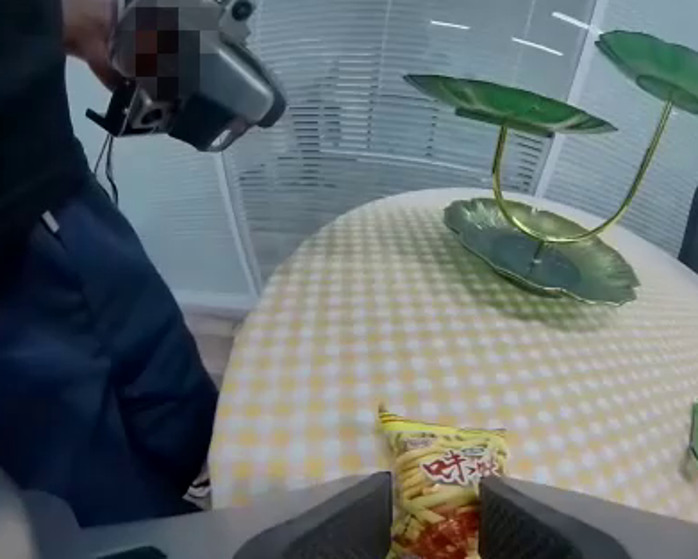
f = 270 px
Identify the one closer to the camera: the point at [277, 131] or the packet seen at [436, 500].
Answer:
The packet seen at [436, 500].
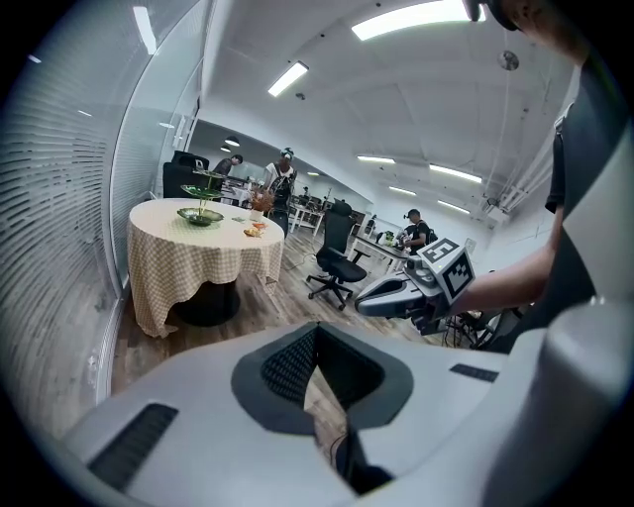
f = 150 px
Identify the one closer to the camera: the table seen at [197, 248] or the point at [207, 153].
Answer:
The table seen at [197, 248].
